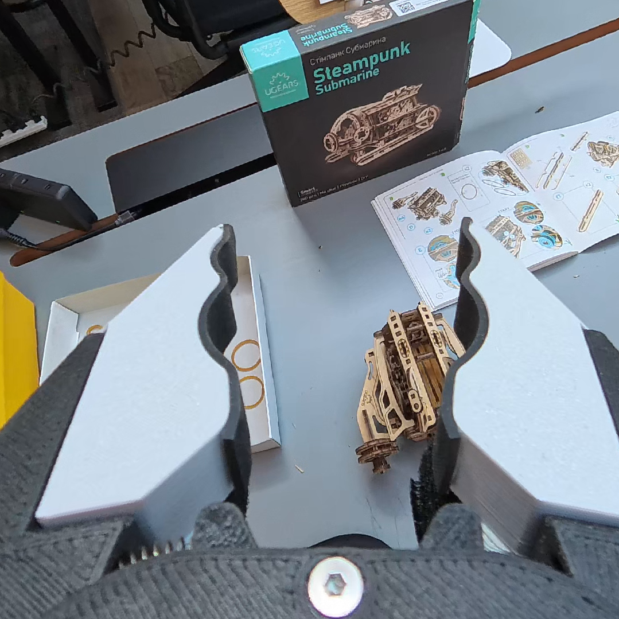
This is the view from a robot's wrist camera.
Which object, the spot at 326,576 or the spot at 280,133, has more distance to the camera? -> spot at 280,133
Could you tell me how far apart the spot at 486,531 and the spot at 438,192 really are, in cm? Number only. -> 42.6
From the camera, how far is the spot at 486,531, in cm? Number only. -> 7.1
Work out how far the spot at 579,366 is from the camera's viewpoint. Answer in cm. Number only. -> 7.9
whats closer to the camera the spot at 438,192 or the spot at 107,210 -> spot at 438,192
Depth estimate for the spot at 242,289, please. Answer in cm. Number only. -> 45.6
